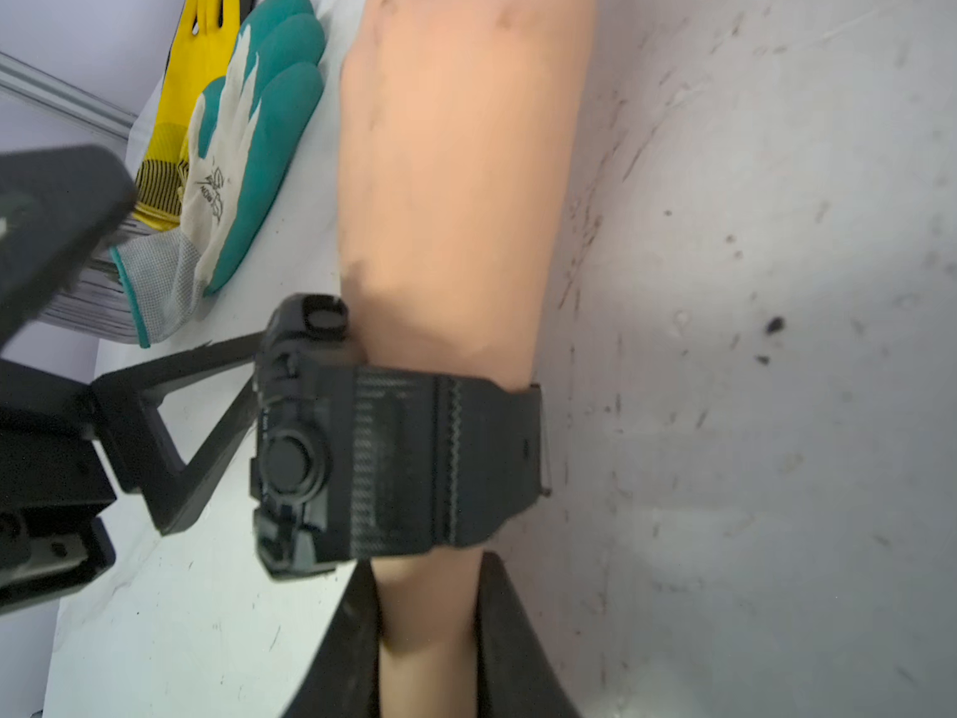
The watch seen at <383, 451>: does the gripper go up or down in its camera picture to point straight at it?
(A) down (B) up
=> (B)
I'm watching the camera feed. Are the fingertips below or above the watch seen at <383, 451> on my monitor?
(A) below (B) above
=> (A)
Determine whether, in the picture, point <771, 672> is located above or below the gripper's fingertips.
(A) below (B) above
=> (A)
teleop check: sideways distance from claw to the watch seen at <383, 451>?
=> Left 7 millimetres.
